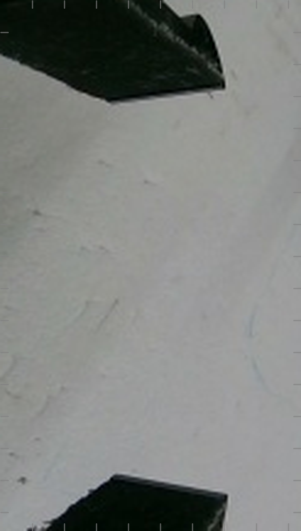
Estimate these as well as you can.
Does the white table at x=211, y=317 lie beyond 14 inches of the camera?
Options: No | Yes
No

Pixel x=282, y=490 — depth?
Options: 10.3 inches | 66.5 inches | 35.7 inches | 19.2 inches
10.3 inches

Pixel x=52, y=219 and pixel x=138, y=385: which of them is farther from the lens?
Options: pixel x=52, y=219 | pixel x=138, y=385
pixel x=138, y=385

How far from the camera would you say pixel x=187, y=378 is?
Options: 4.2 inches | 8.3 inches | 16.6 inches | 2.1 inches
8.3 inches

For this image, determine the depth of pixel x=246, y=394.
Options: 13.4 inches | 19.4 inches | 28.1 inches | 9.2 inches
9.2 inches

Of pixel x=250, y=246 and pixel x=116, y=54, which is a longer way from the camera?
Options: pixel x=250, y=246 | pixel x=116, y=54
pixel x=250, y=246

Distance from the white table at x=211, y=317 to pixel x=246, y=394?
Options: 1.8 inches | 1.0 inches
1.8 inches

